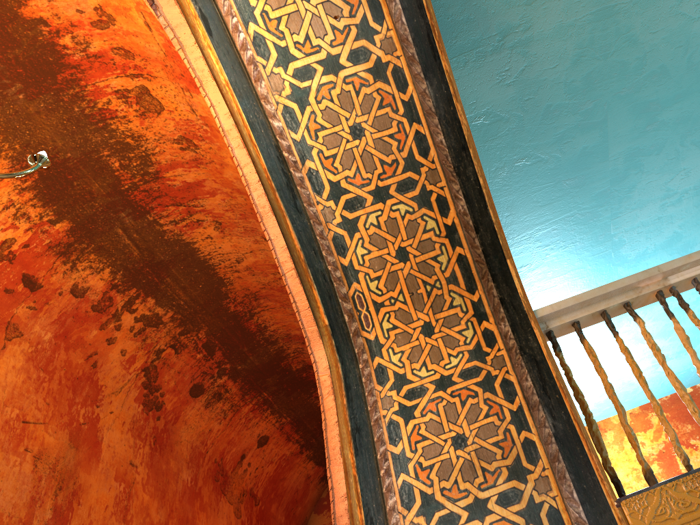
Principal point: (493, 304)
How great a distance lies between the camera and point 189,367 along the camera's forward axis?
5270 millimetres

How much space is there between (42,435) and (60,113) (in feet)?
6.85

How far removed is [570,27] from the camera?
11.5ft

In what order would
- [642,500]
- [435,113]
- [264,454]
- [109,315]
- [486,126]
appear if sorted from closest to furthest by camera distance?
[642,500] → [435,113] → [486,126] → [109,315] → [264,454]

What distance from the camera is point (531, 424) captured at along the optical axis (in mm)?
2743

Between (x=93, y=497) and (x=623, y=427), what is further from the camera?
(x=93, y=497)

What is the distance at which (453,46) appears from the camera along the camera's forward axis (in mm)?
3385

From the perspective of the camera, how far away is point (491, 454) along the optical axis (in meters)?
2.69

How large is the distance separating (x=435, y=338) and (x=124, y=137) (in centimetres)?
274

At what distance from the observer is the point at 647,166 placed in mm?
4486

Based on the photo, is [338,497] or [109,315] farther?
[109,315]

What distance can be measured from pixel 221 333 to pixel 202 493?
1486 millimetres

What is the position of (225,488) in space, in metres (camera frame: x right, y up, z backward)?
(-2.60, -1.83, -5.80)

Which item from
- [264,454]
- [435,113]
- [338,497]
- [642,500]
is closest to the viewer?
[642,500]

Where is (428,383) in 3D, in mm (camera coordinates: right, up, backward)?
(-311, -408, -3010)

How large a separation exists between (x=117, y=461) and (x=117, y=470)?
0.23 ft

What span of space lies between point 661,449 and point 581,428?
4.83 m

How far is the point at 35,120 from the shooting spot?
369 cm

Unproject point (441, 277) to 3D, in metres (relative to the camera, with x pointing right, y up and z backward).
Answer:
(-0.28, 0.15, -3.24)

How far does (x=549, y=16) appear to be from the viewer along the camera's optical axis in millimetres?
3417

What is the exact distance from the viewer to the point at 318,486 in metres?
7.45

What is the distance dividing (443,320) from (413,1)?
1639 millimetres

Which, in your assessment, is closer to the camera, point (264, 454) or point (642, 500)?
point (642, 500)
